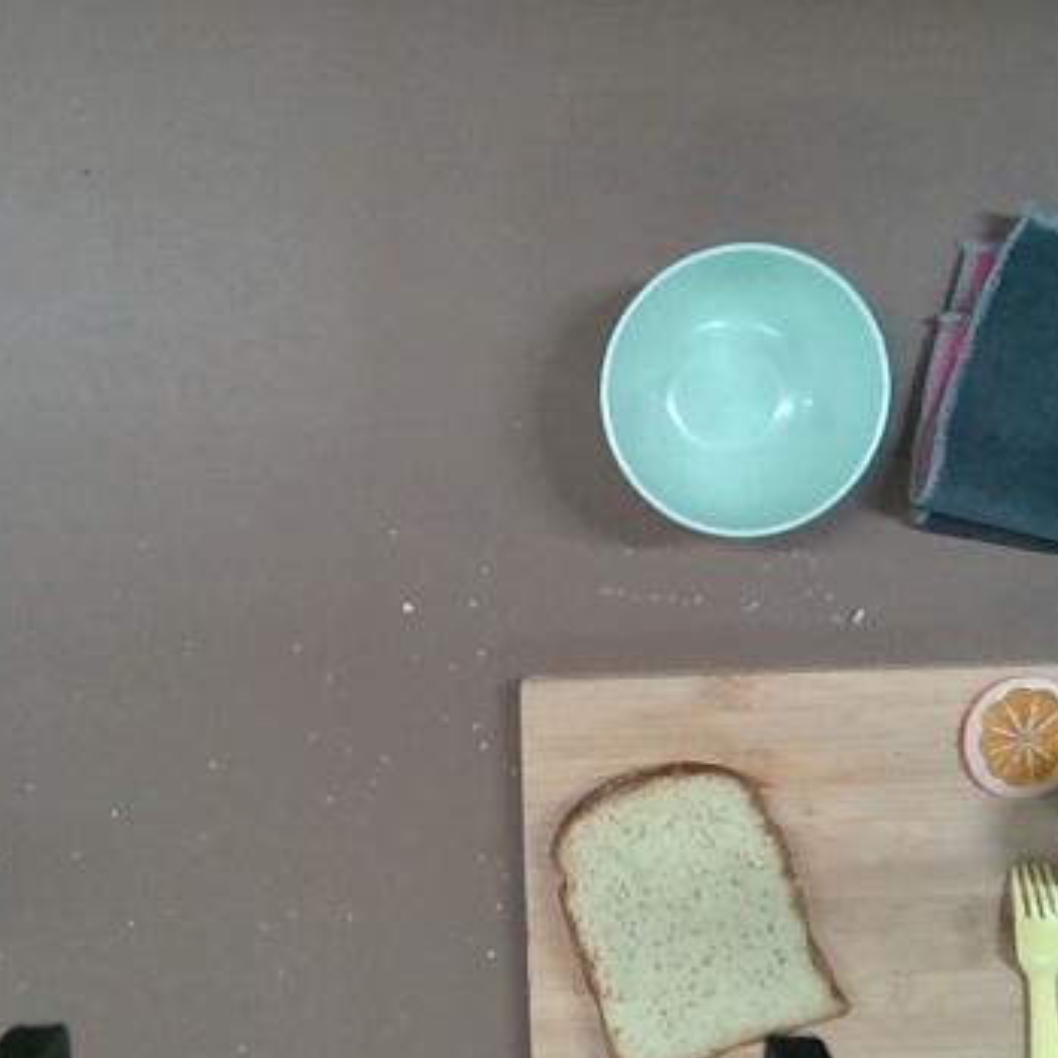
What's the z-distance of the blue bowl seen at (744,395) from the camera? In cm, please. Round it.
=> 52 centimetres
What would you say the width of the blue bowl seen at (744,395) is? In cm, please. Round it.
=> 12 centimetres
